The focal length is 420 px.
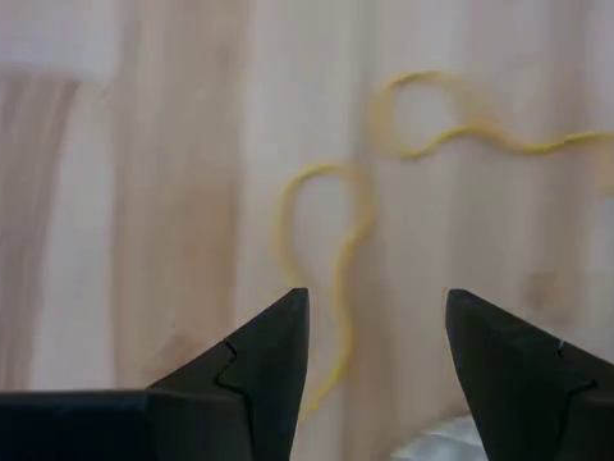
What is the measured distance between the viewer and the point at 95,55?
0.146 m

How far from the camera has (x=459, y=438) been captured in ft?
0.559

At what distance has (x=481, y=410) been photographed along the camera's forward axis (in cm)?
8.3

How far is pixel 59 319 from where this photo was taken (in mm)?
148

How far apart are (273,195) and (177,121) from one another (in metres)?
0.043

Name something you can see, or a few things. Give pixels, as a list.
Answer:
- yellow band [342, 274]

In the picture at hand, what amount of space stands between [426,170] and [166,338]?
12.4cm

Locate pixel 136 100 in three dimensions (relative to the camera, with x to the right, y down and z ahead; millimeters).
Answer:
(-59, -45, 149)

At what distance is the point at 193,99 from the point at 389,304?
11.2cm

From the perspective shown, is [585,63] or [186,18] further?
[585,63]

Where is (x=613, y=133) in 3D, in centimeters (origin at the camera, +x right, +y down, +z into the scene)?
(15.8, -5.0, 19.9)

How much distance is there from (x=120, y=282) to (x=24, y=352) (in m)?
0.037

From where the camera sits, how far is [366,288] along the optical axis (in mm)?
173

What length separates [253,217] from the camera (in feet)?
0.527

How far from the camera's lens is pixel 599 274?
7.96 inches

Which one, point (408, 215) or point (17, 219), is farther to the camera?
point (408, 215)

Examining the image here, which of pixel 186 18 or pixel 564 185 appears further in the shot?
pixel 564 185

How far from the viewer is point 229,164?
0.517 feet
